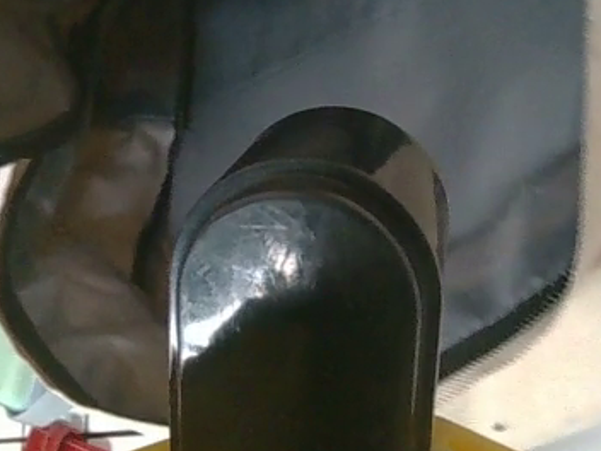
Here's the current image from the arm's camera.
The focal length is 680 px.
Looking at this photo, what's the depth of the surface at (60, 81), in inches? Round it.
11in
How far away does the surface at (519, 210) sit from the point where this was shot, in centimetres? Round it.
24cm
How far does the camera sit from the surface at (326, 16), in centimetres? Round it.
33cm
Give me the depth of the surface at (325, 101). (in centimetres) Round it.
32cm
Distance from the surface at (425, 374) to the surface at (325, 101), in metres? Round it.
0.27m
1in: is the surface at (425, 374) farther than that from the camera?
yes
